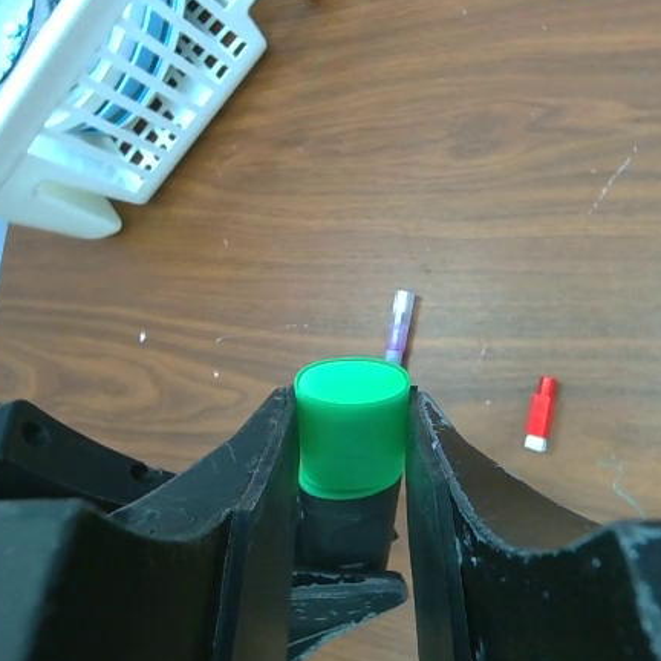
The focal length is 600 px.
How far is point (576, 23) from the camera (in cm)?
36.7
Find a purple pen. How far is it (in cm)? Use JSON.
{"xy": [401, 315], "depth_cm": 38.4}
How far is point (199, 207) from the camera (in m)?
0.492
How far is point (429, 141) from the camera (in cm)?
40.2
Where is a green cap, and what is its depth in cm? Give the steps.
Pixel: (354, 423)
Endpoints: (351, 358), (351, 498)
Size in the image = 498 − 358 = 140 px
True size ≈ 3.4 cm
Depth = focal length × true size / size in the image = 600 × 3.4 / 140 = 14.6 cm
